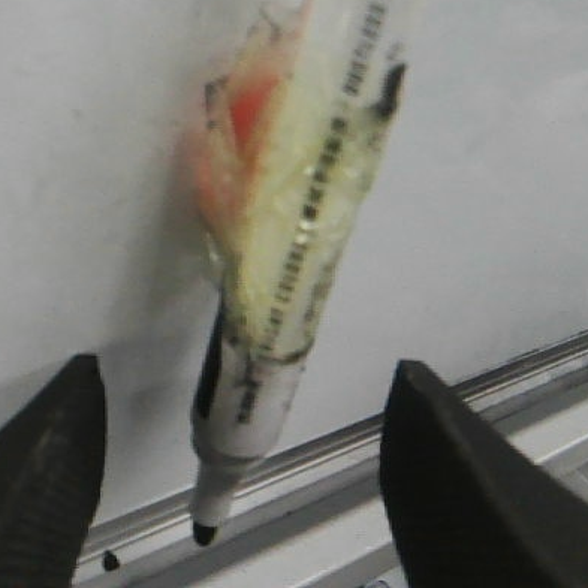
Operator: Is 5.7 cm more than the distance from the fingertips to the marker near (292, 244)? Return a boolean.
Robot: True
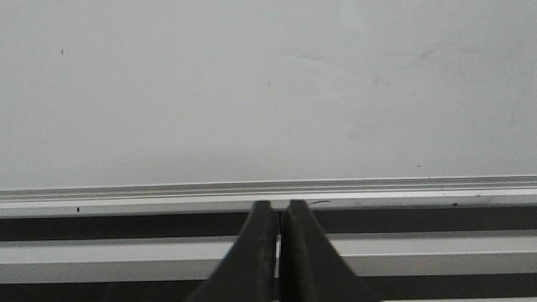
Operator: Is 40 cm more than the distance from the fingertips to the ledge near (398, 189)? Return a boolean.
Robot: True
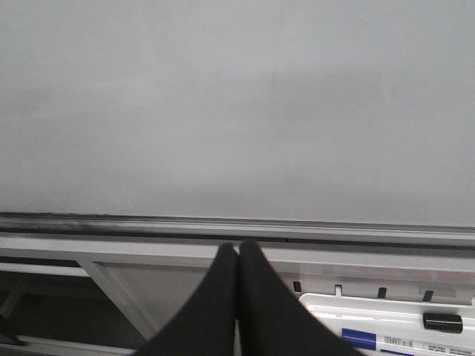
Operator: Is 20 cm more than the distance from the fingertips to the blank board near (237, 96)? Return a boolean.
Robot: True
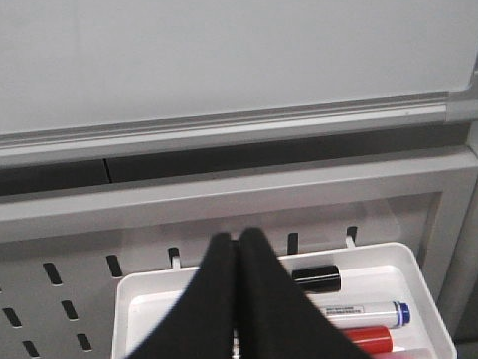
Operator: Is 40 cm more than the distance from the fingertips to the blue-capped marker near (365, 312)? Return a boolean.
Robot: True
